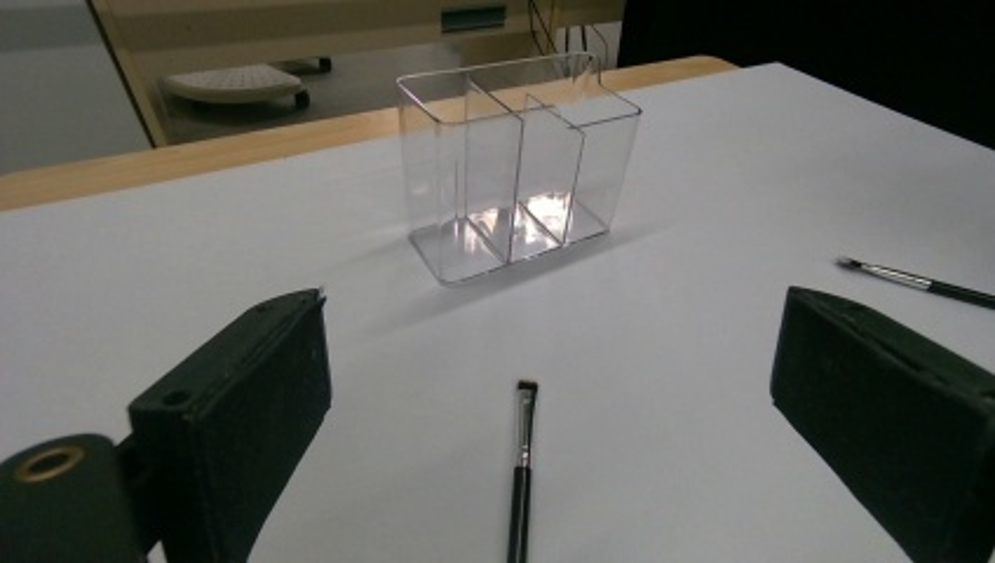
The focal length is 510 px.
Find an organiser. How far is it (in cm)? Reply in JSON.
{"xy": [517, 127], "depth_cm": 25.0}
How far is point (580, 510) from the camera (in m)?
0.205
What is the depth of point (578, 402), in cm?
24.4
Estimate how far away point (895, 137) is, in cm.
49.4
